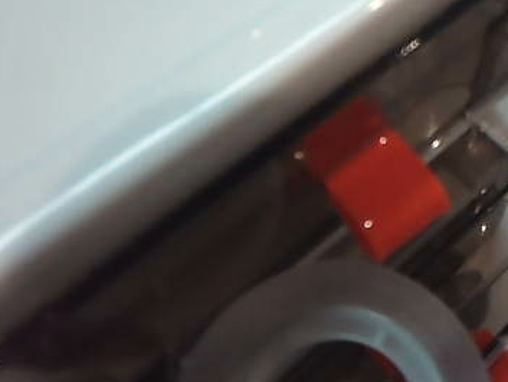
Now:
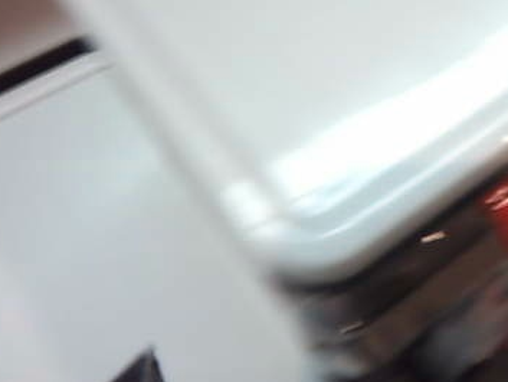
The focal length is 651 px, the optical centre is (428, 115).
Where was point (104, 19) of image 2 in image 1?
out of view
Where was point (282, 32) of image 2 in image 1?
out of view
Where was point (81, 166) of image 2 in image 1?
out of view
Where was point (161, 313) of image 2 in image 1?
out of view
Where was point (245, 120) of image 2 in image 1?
out of view
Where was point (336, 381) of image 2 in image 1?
out of view
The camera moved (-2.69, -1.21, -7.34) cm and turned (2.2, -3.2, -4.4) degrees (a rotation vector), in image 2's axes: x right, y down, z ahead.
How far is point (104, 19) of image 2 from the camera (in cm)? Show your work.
In image 1: out of view, so can't triangulate
Estimated depth ≈ 16.4 cm
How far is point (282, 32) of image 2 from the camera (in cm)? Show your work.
In image 1: out of view, so can't triangulate
Estimated depth ≈ 16.8 cm
